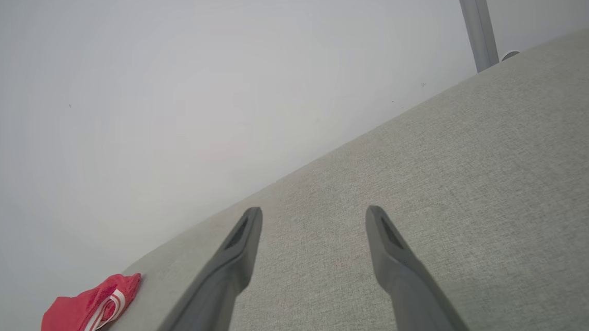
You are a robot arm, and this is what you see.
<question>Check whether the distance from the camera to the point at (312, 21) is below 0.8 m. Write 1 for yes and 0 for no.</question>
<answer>1</answer>
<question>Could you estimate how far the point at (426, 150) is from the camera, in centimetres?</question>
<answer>28 cm.</answer>
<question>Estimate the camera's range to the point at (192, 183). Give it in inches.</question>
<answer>26 in.</answer>
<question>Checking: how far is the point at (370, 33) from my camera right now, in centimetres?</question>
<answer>47 cm.</answer>
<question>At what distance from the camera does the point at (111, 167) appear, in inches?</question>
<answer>25 in.</answer>
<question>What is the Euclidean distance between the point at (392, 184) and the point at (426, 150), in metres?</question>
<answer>0.06 m.</answer>
